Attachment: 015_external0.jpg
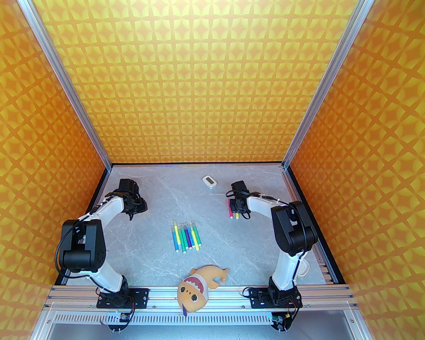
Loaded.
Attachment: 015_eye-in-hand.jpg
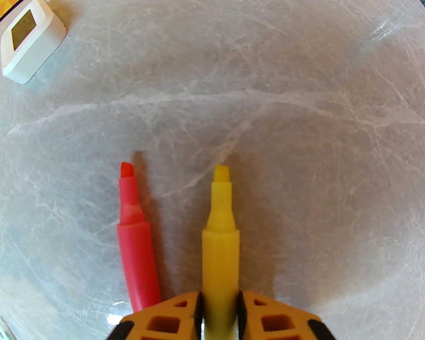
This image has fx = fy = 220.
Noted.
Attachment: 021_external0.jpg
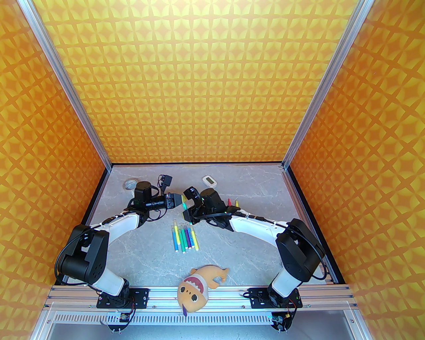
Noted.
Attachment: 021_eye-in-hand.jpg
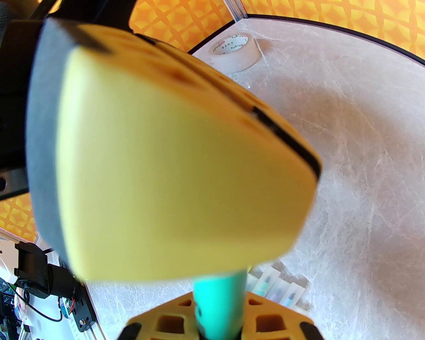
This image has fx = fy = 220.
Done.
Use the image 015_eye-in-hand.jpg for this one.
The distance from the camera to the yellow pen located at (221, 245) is 8.2 centimeters.
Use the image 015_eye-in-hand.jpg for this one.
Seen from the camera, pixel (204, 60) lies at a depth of 9.6 centimeters.
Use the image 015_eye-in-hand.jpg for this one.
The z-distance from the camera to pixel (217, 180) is 8.9 centimeters.
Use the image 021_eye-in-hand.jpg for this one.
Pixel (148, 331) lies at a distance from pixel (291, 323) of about 4.7 centimeters.
